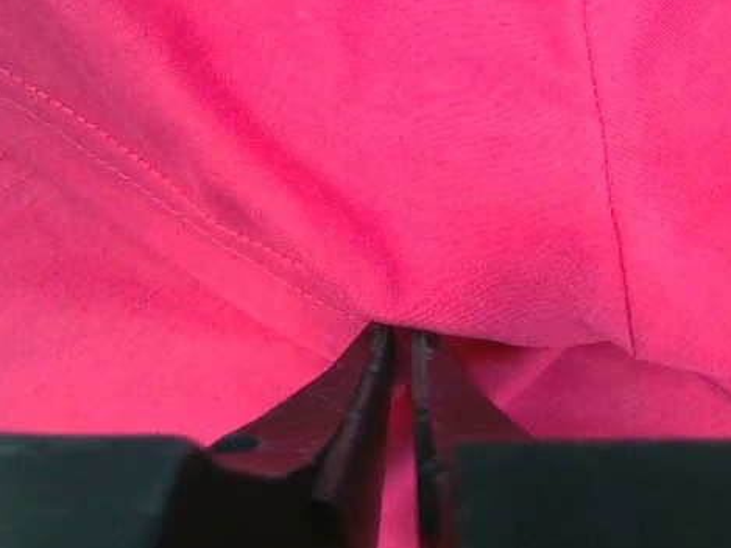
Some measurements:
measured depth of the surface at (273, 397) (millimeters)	159
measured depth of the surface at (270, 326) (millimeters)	152
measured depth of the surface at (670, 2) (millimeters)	116
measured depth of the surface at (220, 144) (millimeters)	129
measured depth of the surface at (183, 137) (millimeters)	131
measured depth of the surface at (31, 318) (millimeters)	166
